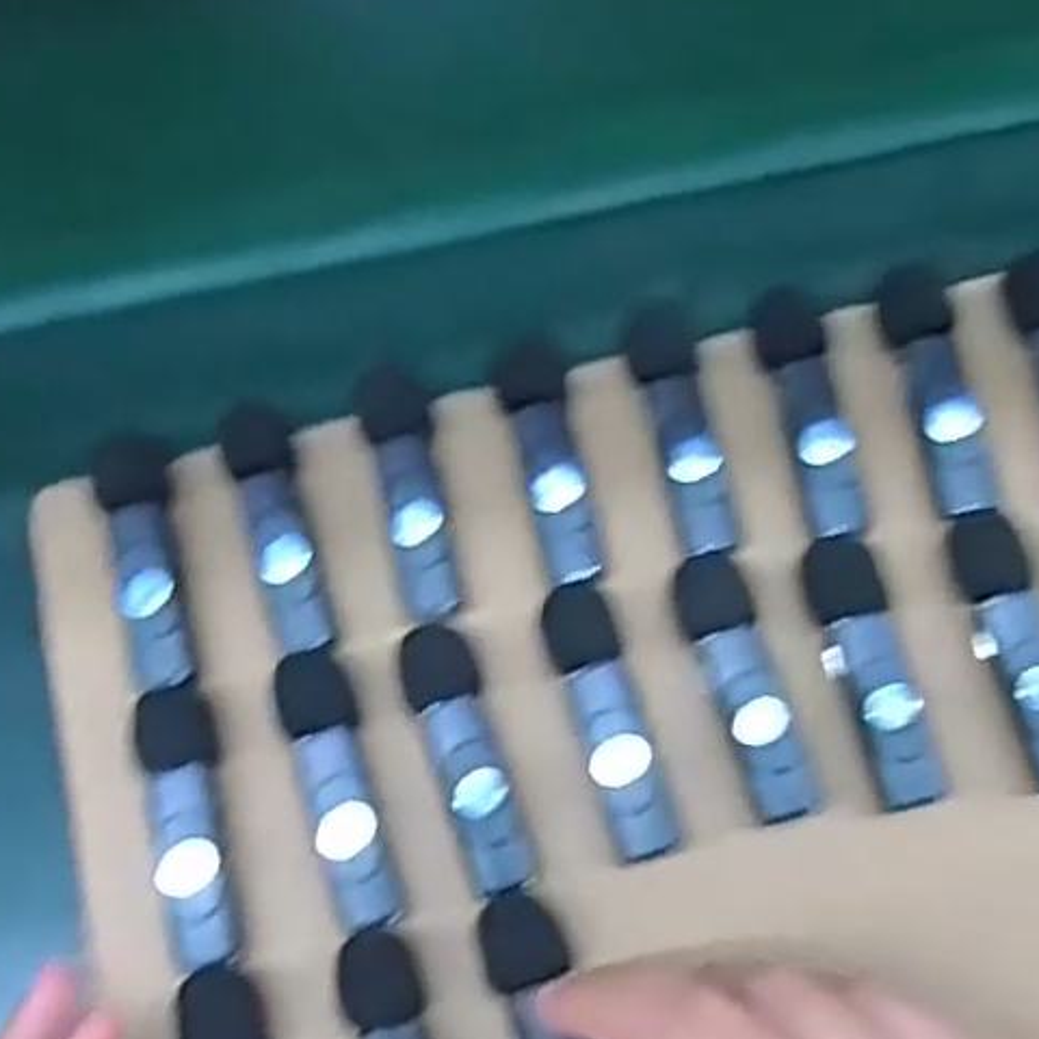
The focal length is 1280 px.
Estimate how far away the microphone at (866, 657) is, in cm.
29.7
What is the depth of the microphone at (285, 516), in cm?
31.4
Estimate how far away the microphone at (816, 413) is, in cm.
31.3
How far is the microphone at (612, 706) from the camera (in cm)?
29.6
